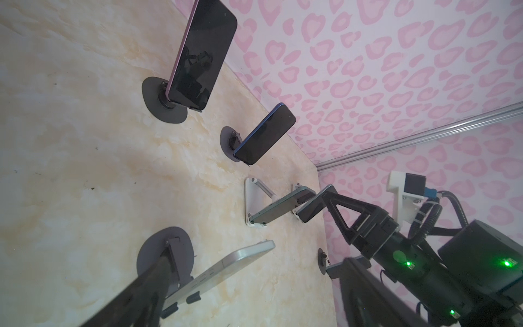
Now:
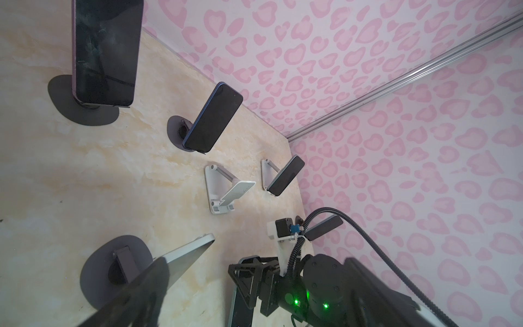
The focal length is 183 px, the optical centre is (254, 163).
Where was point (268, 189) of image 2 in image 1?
[297, 213]
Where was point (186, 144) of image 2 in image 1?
[236, 153]
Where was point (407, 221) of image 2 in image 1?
hidden
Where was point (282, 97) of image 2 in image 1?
[320, 127]
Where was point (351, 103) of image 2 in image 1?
[389, 143]
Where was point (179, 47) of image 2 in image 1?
[238, 67]
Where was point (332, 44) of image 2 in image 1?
[380, 85]
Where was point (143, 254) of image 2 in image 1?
[187, 249]
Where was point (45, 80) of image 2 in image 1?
[141, 79]
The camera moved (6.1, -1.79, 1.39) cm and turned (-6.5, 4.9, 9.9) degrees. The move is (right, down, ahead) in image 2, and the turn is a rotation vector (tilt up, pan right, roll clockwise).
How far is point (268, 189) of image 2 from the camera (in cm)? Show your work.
In image 1: (297, 213)
Lens distortion: small
Without the rotation = (297, 213) rotated by (6.5, -4.9, -9.9) degrees = (286, 184)
Disparity in x = 286 − 268 = 18 px
Pixels from centre = 286 − 254 = 32 px
Depth = (focal length × move right − pixels from centre × move ahead) / disparity = (183 × 6.1 − 32 × 1.39) / 18 = (1116.3 − 44.48) / 18 = 1071.82 / 18 = 59.5 cm
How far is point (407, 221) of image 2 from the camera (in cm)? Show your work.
In image 1: hidden, so can't triangulate
Depth ≈ 67.7 cm
